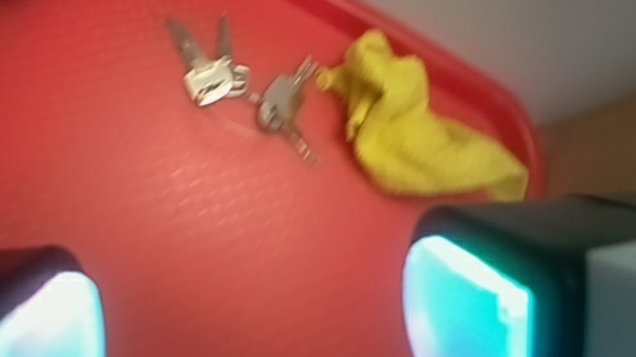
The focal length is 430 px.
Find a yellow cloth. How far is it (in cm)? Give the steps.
Location: (414, 125)
Endpoints: (374, 182), (441, 116)
Span in pixels = √((441 − 374)² + (182 − 116)²) = 94 px
Actual span ≈ 5.7 cm
Depth = focal length × actual span / span in pixels = 430 × 5.7 / 94 = 26.1 cm
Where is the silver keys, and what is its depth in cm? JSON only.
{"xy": [239, 80], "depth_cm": 25.9}
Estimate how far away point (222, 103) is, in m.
0.255
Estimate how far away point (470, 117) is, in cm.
28.6
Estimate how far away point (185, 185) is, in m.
0.236
